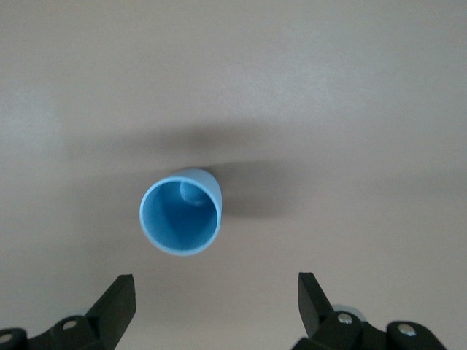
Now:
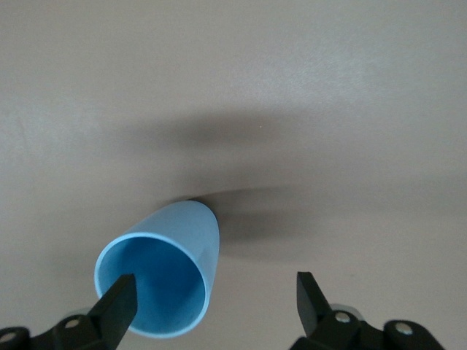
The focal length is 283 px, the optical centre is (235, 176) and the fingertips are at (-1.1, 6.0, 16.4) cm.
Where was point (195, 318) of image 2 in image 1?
[207, 241]
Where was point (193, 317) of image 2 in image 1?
[206, 241]
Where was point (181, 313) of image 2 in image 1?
[198, 240]
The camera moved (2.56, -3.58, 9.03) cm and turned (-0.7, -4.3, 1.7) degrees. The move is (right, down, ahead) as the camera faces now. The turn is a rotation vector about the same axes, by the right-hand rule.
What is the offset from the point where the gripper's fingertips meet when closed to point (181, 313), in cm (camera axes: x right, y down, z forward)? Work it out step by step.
In image 1: (198, 240)
Lens distortion: small
Without the rotation = (198, 240) rotated by (0.7, 4.3, -1.7) degrees = (221, 237)
Parallax in y = 237 − 313 = -76 px
Pixels from centre = 237 − 176 = 61 px
Depth = (focal length × move down − pixels from centre × move ahead) ÷ parallax = (283 × (-3.58) − 61 × 9.03) ÷ (-76) = (-1013.14 − 550.83) ÷ (-76) = -1563.97 ÷ (-76) = 20.6 cm
Right of the camera ≈ -3.9 cm
Down from the camera ≈ 10.1 cm
Offset = (right, down, depth) − fingertips = (-3.9, 10.1, 20.6) − (-1.1, 6.0, 16.4) = (-2.8, 4.1, 4.2) cm
Between the fingers? no
